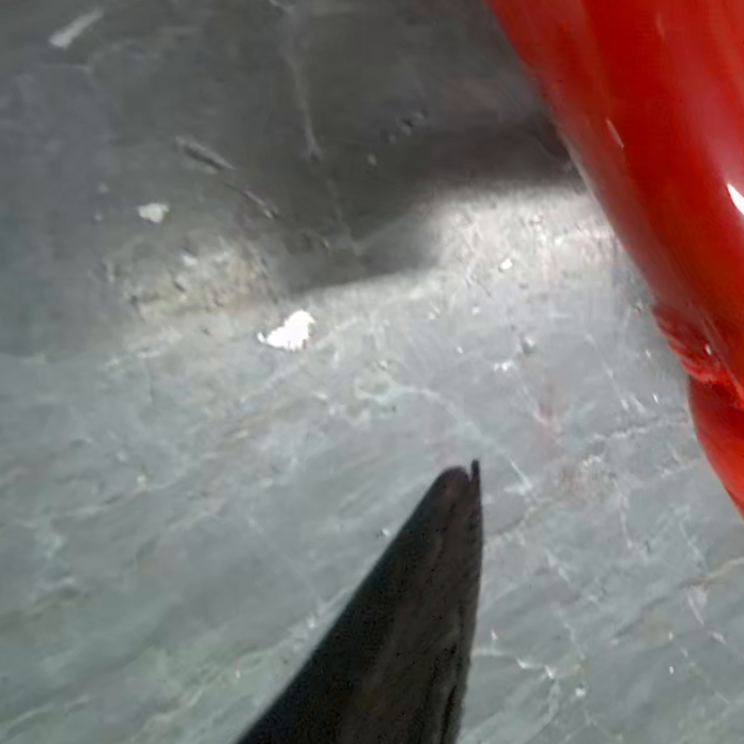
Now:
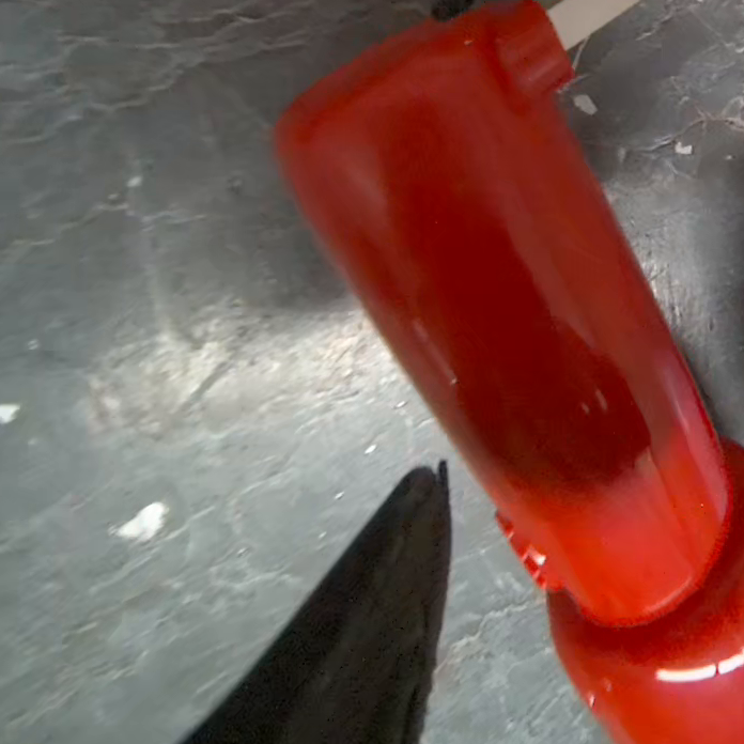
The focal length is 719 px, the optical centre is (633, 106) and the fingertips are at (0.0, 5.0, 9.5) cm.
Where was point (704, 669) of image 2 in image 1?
out of view
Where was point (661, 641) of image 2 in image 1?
out of view
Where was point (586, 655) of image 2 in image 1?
[737, 443]
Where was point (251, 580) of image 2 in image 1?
[393, 394]
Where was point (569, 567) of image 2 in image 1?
[727, 358]
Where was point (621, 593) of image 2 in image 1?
out of view
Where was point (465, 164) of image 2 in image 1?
out of view
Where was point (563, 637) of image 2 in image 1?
[715, 426]
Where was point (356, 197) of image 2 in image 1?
out of view
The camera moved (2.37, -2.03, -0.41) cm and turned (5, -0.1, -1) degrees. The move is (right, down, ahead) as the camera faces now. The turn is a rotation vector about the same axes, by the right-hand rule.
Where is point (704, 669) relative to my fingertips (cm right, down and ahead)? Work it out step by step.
In image 1: out of view, so can't triangulate
Depth by eye ~ 10.3 cm
Right of the camera ~ 1.0 cm
Down from the camera ~ 7.6 cm
Offset = (right, down, depth) - fingertips = (1.0, 7.6, 10.3) - (0.0, 5.0, 9.5) = (1.0, 2.6, 0.8) cm
Between the fingers? no
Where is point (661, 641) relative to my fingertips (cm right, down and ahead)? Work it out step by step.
In image 1: out of view, so can't triangulate
Depth by eye ~ 10.2 cm
Right of the camera ~ 0.4 cm
Down from the camera ~ 7.1 cm
Offset = (right, down, depth) - fingertips = (0.4, 7.1, 10.2) - (0.0, 5.0, 9.5) = (0.4, 2.1, 0.7) cm
Between the fingers? no
